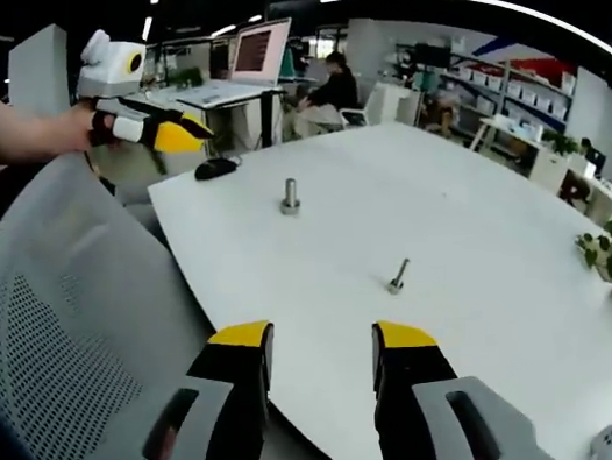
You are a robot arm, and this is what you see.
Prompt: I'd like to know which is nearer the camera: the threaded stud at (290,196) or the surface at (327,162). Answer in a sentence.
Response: In this photo, of the threaded stud at (290,196) and the surface at (327,162), the one closer to the camera is the threaded stud at (290,196).

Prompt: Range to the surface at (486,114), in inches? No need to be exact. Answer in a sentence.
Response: Looking through the camera, the surface at (486,114) is about 142 inches away.

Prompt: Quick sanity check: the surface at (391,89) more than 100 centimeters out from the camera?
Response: Yep

